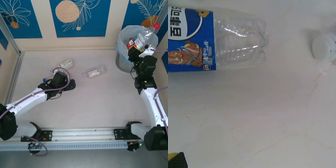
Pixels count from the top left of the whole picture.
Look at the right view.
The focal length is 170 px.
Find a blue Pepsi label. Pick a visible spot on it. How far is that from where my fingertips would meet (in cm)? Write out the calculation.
Where the fingertips would meet: at (268, 160), depth ≈ 9.4 cm
Blue Pepsi label: at (200, 40), depth ≈ 17.9 cm
Ahead = object depth - fingertip depth = 17.9 - 9.4 = 8.5 cm
Right of the fingertips ≈ -7.0 cm
Down from the fingertips ≈ -9.6 cm
Distance = sqrt(ahead^2 + right^2 + down^2) = sqrt(8.5^2 + (-7.0)^2 + (-9.6)^2) = 14.6 cm
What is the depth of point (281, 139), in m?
0.23
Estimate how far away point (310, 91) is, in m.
0.26
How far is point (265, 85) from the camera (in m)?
0.24
